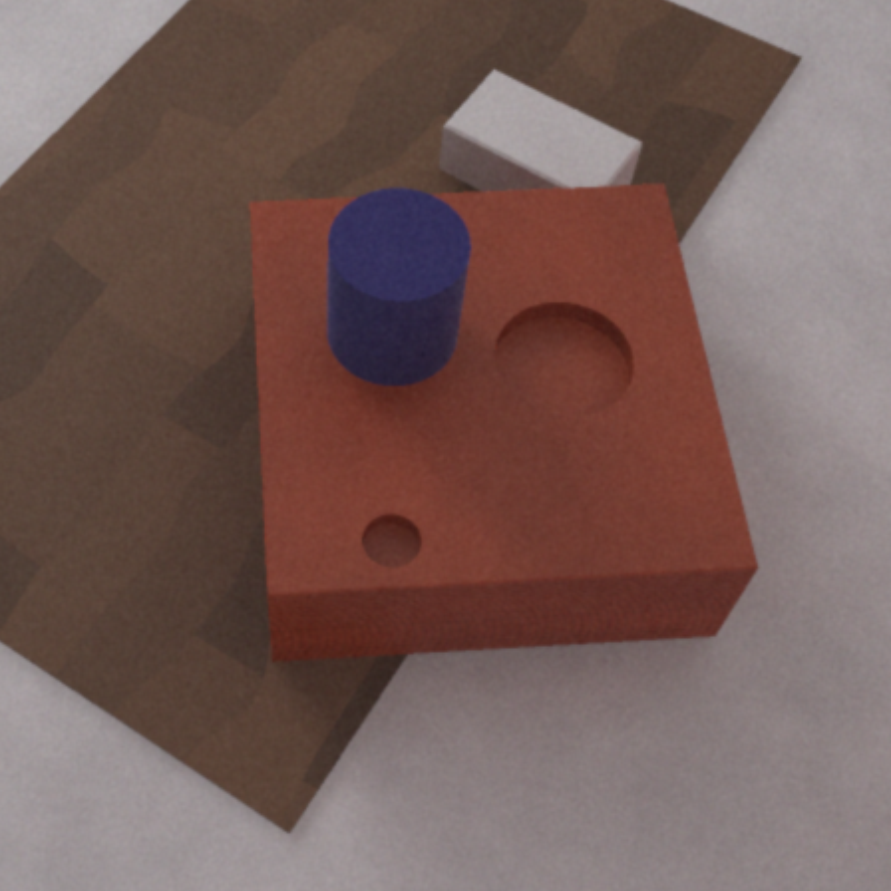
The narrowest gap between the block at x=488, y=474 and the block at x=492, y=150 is 1.4 centimeters.
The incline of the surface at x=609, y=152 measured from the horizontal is 0°.
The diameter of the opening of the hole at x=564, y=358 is 4.3 centimeters.
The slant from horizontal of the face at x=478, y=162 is 90°.
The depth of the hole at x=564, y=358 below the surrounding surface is 0.8 centimeters.
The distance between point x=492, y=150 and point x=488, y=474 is 15.1 centimeters.
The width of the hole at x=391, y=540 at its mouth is 1.7 centimeters.
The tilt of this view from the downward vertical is 31°.
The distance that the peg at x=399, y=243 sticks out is 4.4 centimeters.
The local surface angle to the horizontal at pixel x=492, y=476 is 0°.
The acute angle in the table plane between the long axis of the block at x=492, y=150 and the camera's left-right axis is 33°.
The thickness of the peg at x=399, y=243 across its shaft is 4.1 centimeters.
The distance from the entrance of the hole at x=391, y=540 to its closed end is 0.6 centimeters.
